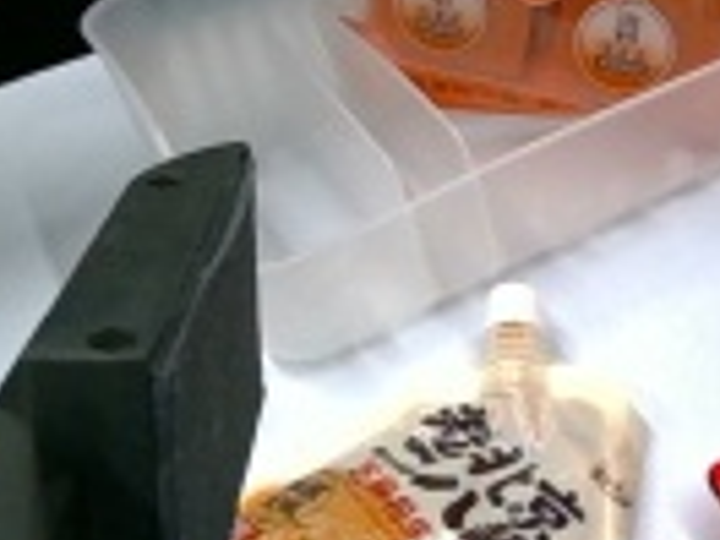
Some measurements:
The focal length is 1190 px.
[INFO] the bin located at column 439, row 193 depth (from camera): 37cm.
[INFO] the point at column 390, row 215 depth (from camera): 36cm.
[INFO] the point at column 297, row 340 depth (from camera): 38cm.
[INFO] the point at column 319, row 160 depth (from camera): 48cm.
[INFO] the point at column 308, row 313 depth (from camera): 38cm.
